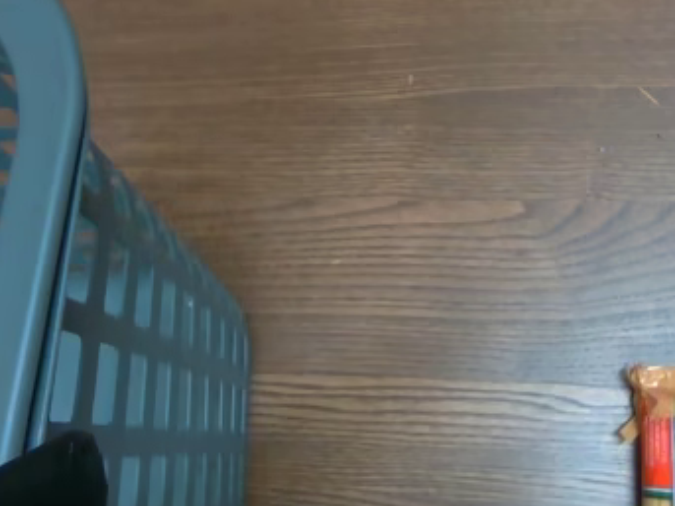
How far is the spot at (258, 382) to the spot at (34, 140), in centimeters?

Measured point to point, the spot at (258, 382) and the spot at (34, 140) are 28.4 cm apart.

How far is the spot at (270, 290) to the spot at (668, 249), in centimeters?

Measured point to point, the spot at (270, 290) and the spot at (668, 249) are 26.9 cm apart.

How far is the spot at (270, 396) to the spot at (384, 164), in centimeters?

Measured point to point, the spot at (270, 396) and the spot at (384, 164) are 17.8 cm apart.

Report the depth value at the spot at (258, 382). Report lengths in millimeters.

The spot at (258, 382) appears at a camera distance of 435 mm.

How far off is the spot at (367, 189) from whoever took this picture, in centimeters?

Measured from the camera, the spot at (367, 189) is 45.7 cm away.

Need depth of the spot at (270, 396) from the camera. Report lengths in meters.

The camera is separated from the spot at (270, 396) by 0.431 m.

